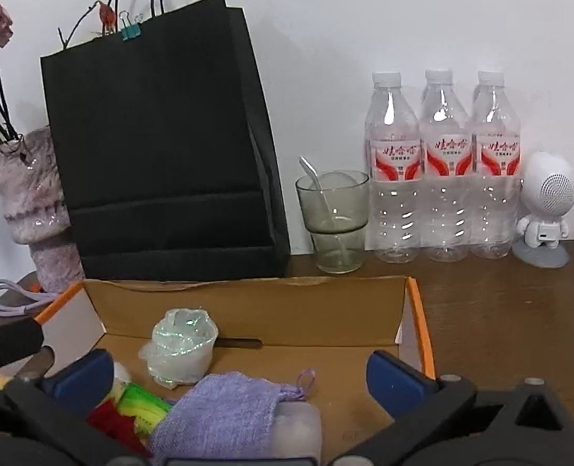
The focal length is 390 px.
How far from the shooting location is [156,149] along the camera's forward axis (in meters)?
0.383

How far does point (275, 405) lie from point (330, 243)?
25.6 centimetres

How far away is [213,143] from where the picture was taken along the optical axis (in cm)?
36.7

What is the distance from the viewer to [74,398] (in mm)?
90

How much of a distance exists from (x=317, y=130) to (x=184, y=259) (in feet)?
0.725

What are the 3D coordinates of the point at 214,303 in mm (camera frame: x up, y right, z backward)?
(-62, -63, -334)

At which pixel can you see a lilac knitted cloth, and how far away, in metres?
(224,412), 0.217 metres

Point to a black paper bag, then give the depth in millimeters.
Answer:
[157, 141], 380 millimeters

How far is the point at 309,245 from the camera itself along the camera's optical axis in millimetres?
509

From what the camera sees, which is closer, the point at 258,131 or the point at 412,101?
the point at 258,131

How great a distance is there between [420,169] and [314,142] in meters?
0.134

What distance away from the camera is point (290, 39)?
1.381 feet

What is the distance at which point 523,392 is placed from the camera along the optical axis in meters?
0.077

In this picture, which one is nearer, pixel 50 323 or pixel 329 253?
pixel 50 323

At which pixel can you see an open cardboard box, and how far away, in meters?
[256,308], 0.327 meters

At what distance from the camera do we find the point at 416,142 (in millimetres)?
399

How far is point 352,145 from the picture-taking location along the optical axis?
0.465 meters

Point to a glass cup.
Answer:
[334, 219]

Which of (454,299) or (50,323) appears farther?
(454,299)

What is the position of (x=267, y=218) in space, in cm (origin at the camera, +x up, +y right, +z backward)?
(1.4, -2.0, -38.9)

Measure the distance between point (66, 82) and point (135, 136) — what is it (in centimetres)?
11.3
